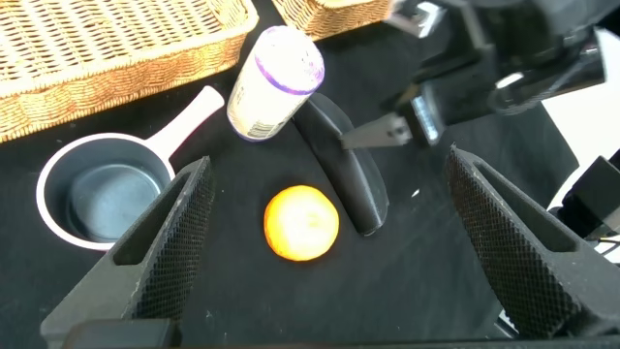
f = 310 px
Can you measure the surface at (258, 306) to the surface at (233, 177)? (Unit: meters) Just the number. 0.128
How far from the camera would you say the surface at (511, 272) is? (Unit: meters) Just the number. 0.085
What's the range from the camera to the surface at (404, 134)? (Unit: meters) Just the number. 0.283
